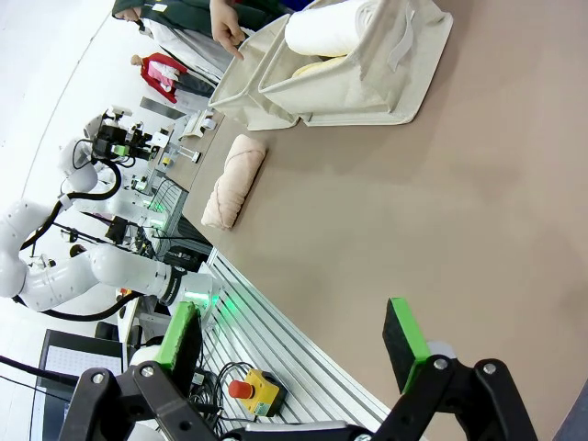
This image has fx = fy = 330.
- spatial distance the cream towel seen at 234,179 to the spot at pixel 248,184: 1.3in.
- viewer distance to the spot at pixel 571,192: 8.5in.
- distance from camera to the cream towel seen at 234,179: 27.3in.
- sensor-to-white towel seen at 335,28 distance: 14.5in.
